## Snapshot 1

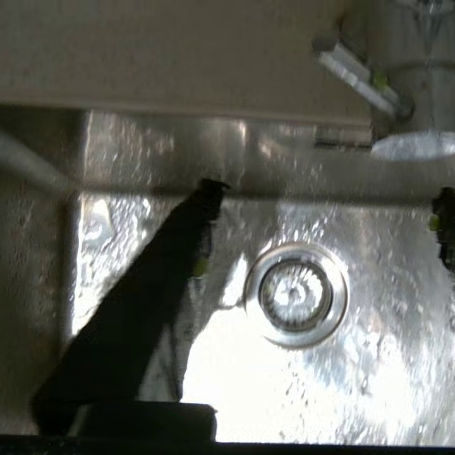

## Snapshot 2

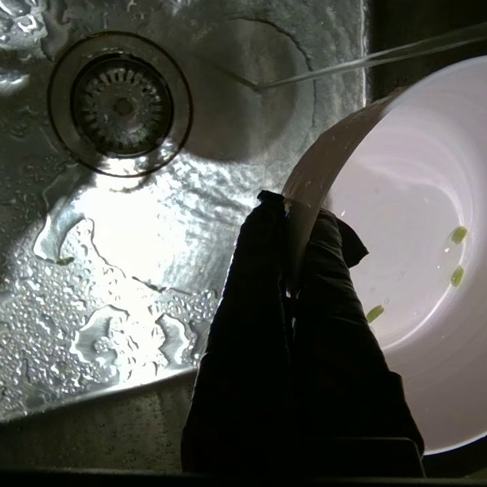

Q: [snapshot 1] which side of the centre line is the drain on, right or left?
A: Right
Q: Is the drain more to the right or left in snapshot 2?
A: Left
